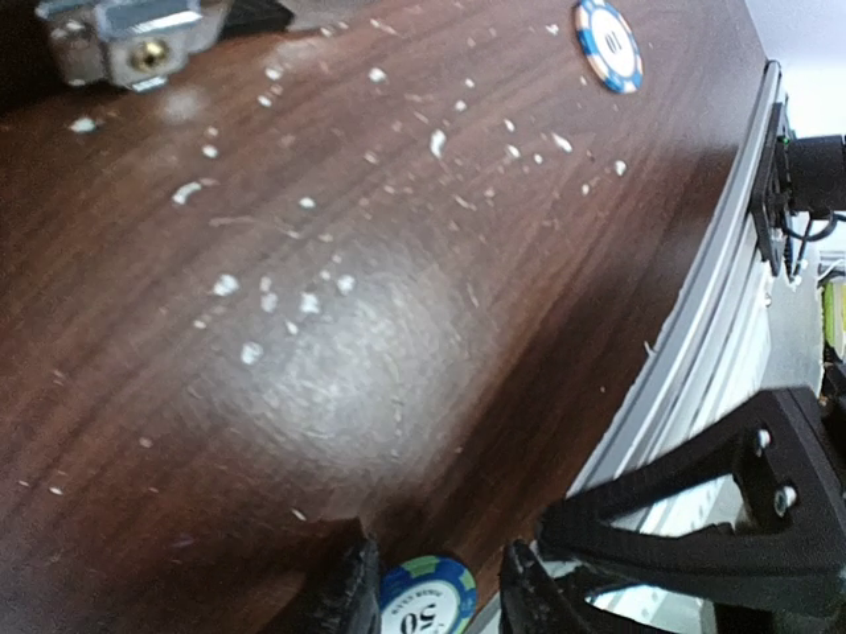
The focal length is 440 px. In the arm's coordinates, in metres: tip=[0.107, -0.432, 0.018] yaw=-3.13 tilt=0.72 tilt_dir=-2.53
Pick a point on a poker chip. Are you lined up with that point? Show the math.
Poker chip: at (606, 38)
Spot straight below the gripper: (413, 540)
Offset right in the picture ≈ 0.076 m
Offset up in the picture ≈ 0.158 m
Picture right, in the arm's axes = (cos(yaw), sin(yaw)) = (cos(-3.13), sin(-3.13)) = (-1.000, -0.012)
Picture up, in the arm's axes = (-sin(yaw), cos(yaw)) = (0.012, -1.000)
Move = offset right × picture right + offset up × picture up = 0.076 × (-1.000, -0.012) + 0.158 × (0.012, -1.000) = (-0.074, -0.159) m
New position = tip + move = (0.107, -0.432) + (-0.074, -0.159) = (0.033, -0.591) m
Distance to move = √((-0.074)² + (-0.159)²) = 0.175 m
Lined up (within 0.02 m)? 0.175 ≥ 0.02, so no
